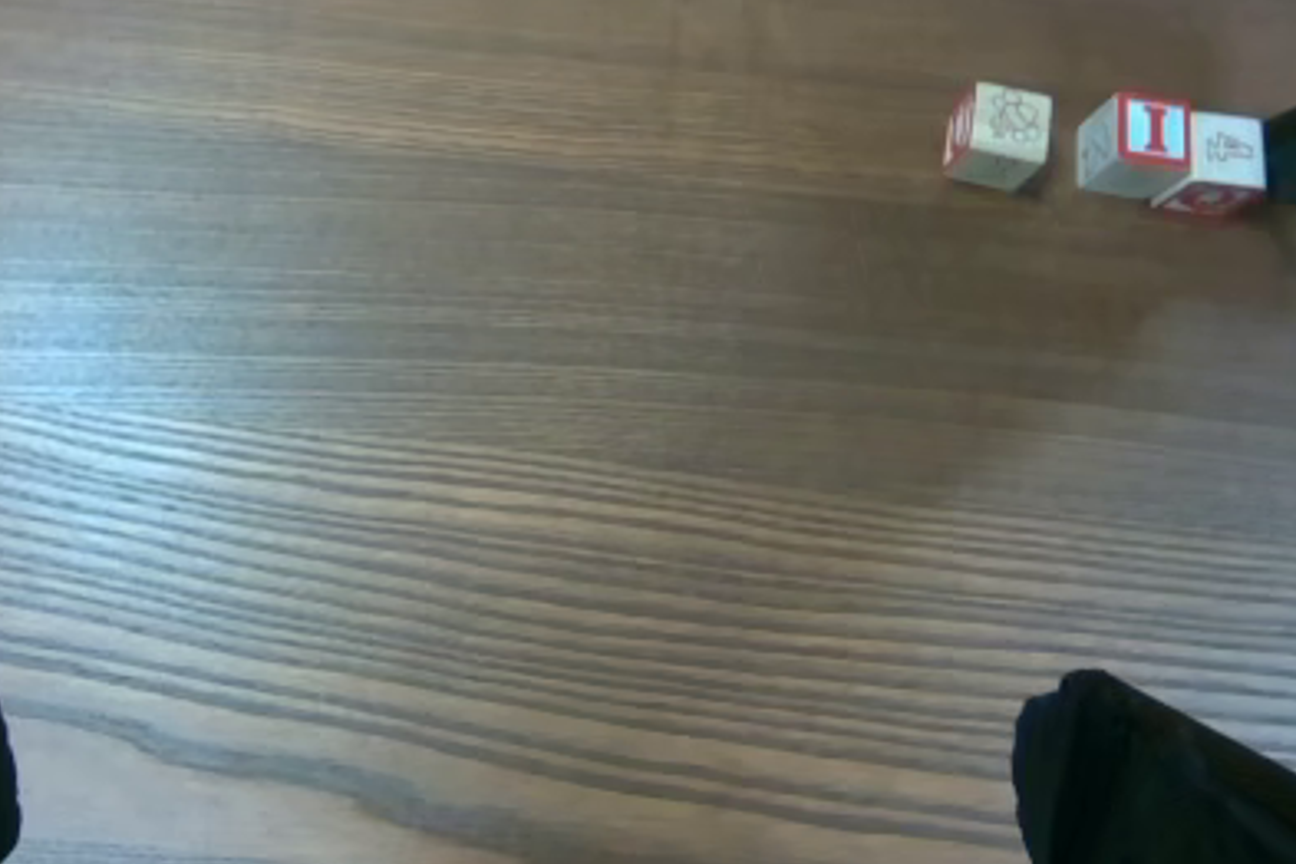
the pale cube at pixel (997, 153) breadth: 3.5 cm
